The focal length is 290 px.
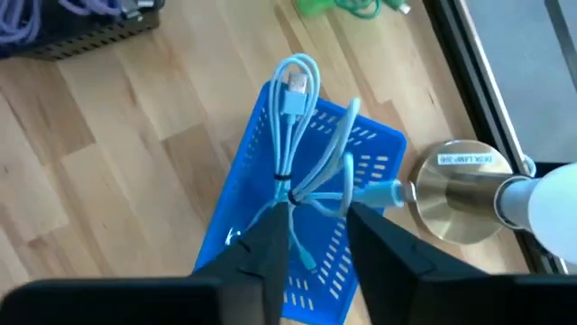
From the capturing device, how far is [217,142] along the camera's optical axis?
9.95 inches

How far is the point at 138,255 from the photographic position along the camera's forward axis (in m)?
0.242

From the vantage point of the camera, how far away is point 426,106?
28.8 cm

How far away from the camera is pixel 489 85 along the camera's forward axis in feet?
0.925

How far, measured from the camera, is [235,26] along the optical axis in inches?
10.01

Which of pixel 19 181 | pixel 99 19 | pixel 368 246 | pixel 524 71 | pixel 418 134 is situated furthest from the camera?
pixel 524 71

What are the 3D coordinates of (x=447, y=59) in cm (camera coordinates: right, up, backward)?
(15.4, 10.4, -29.0)

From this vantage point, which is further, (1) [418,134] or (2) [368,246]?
(1) [418,134]

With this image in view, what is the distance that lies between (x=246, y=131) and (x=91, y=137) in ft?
0.451

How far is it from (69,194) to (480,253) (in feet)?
1.266

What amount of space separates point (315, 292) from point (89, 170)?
20.9cm

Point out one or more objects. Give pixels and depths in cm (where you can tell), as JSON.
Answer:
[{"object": "blue basket", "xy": [248, 154]}, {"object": "light blue USB cable", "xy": [290, 135]}, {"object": "brass-footed desk lamp", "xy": [455, 195], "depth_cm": 25.7}]

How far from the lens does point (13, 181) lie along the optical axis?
8.85 inches

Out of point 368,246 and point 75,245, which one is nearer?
point 368,246

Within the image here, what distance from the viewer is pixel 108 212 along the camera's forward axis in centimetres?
23.7

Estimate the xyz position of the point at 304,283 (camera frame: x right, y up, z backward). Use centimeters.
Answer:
(0.9, -10.2, -24.5)

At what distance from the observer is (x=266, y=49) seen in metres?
0.259

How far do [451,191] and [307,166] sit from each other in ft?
0.431
